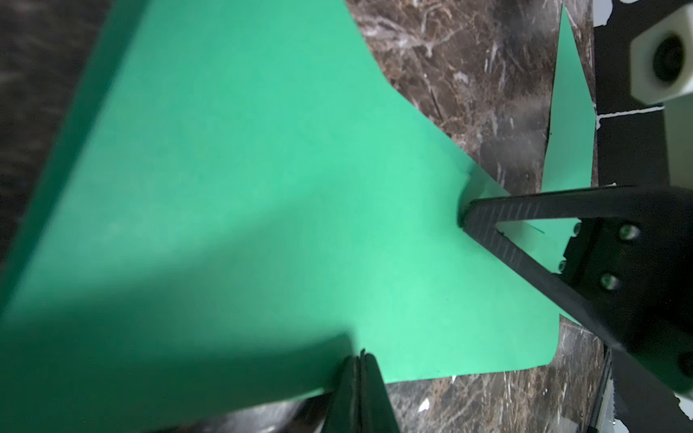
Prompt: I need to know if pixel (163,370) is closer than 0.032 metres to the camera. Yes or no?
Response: No

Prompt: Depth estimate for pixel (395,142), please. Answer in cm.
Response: 11

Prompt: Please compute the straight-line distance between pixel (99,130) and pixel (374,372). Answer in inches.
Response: 3

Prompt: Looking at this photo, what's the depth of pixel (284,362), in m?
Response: 0.08

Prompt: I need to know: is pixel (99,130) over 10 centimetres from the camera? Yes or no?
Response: No

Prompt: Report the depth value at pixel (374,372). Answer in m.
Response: 0.08

